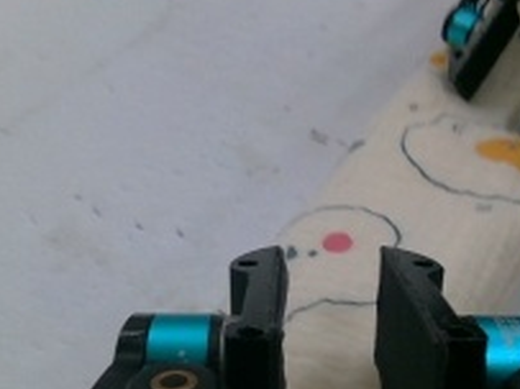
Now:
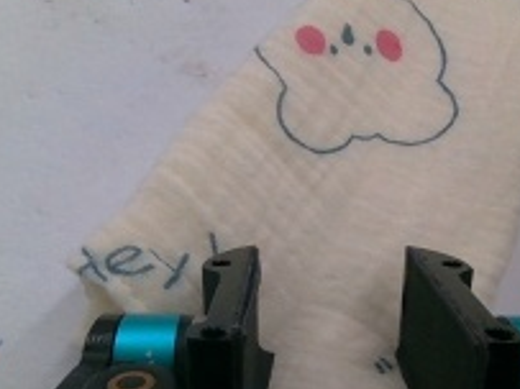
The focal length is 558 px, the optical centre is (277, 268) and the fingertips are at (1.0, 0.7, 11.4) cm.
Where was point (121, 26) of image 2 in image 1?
[120, 266]
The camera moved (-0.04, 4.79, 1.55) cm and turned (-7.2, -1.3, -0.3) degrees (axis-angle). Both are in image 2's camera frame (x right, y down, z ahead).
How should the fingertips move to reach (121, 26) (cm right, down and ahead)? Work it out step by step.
In image 1: (120, 266)
Lens distortion: small
Corrected for the turn = (120, 266) rotated by (7.2, 1.3, 0.3) degrees = (133, 195)
Shift in y = 195 - 26 = 169 px
Pixels from centre = 195 - 268 = -73 px
Depth = (focal length * move down - pixels from centre * move ahead) / shift = (558 * 4.79 - (-73) * 1.55) / 169 = (2672.82 - (-113.15)) / 169 = 2785.97 / 169 = 16.5 cm
Right of the camera = (x - centre x) * depth / focal length = (121 - 277) * 16.5 / 558 = -4.6 cm
Down from the camera = (y - centre y) * depth / focal length = (26 - 268) * 16.5 / 558 = -7.2 cm
From the fingertips = (right, down, depth) - fingertips = (-4.6, -7.2, 16.5) - (1.0, 0.7, 11.4) = (-5.6, -7.9, 5.1) cm
Is that point where the fingertips would close? no
